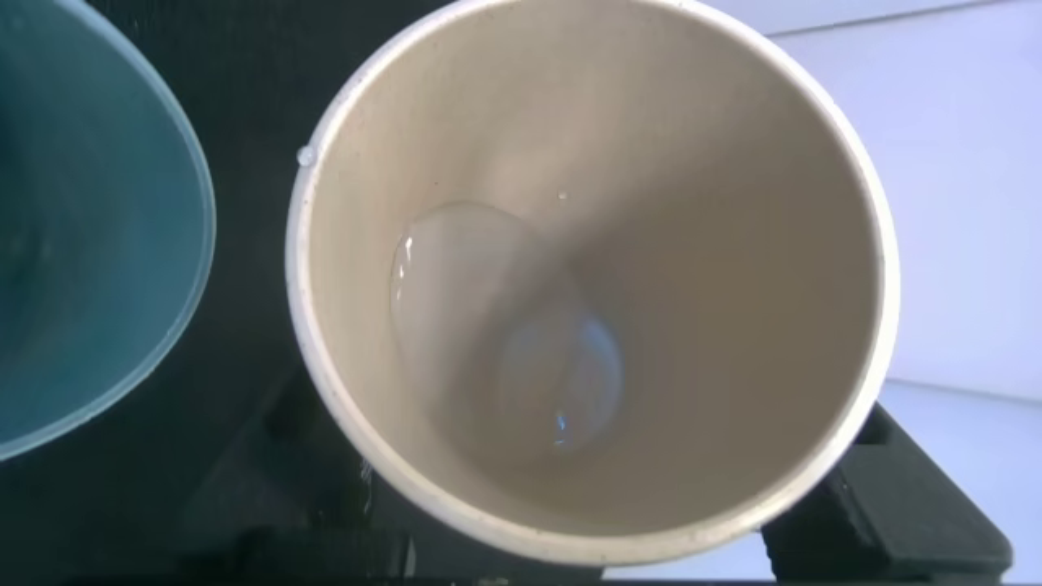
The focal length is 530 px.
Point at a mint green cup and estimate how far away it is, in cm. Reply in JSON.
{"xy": [82, 228], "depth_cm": 12.4}
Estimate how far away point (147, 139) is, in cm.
9.4
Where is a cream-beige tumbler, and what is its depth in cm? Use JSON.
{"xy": [595, 279], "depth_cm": 13.2}
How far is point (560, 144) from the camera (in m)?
0.108
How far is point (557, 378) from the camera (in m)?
0.135
